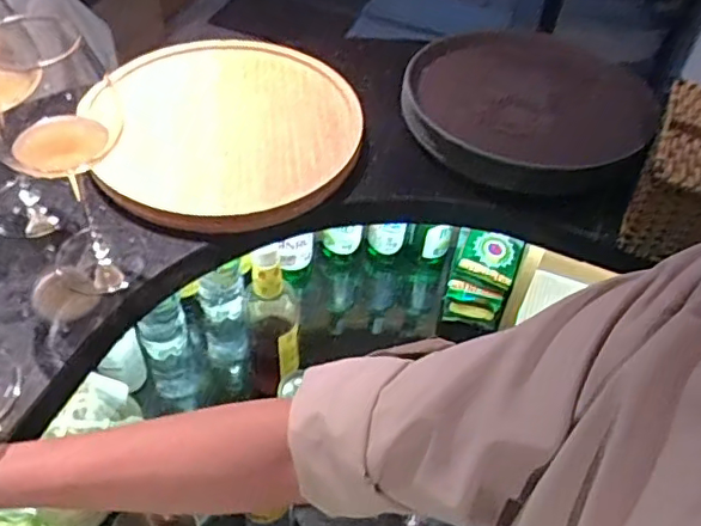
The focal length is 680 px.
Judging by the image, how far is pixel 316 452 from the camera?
0.416 m

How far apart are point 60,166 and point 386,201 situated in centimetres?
30.9

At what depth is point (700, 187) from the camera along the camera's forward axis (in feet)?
1.860

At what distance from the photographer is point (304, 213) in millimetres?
656

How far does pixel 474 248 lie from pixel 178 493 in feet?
1.841

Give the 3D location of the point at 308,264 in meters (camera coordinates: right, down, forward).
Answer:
(-0.062, 0.003, 0.986)

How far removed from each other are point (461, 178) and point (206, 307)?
1.376 feet

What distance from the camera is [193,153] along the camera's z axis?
2.111ft

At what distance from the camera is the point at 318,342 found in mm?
1171

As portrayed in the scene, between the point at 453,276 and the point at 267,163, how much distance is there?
351mm

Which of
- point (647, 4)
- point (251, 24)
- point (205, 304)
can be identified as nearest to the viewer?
point (205, 304)

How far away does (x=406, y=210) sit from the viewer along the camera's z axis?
688 millimetres

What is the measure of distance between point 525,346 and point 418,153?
353mm

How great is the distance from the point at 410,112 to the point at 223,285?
1.219 ft

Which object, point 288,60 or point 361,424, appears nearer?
point 361,424

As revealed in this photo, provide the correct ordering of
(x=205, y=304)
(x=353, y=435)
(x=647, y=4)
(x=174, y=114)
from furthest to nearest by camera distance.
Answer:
(x=647, y=4), (x=205, y=304), (x=174, y=114), (x=353, y=435)

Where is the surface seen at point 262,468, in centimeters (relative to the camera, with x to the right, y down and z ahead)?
(-5.7, 13.4, 44.2)

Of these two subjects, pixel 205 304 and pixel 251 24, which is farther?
pixel 251 24

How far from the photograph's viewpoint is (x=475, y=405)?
0.354 metres

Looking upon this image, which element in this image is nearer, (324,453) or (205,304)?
(324,453)

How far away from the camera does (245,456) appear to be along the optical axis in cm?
44.0

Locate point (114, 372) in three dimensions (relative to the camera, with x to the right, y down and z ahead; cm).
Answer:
(-28.2, 13.1, 81.0)

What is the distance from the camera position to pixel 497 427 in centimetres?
34.1
